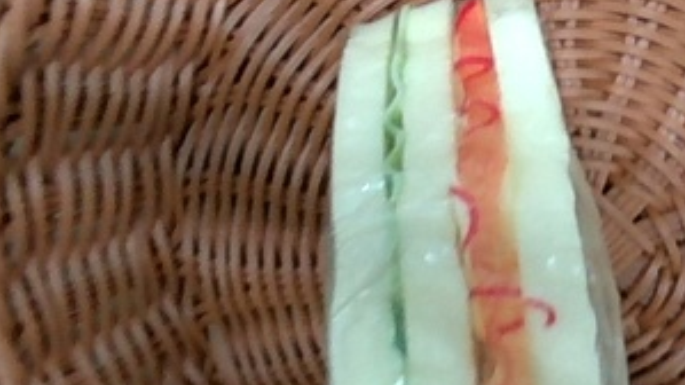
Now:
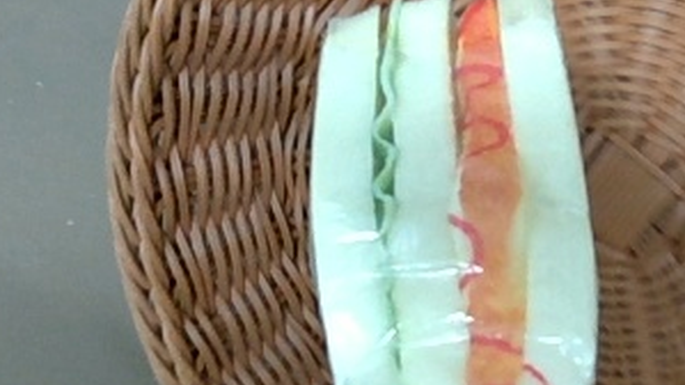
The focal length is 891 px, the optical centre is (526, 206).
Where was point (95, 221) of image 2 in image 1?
out of view
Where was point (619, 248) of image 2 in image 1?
hidden
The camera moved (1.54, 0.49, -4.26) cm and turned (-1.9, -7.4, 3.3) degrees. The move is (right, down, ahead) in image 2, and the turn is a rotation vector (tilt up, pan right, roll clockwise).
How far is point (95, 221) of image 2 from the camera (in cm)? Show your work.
In image 1: out of view, so can't triangulate
Depth by eye: about 32.1 cm
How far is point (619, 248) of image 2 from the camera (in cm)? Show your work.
In image 1: hidden, so can't triangulate
Depth by eye: about 27.8 cm
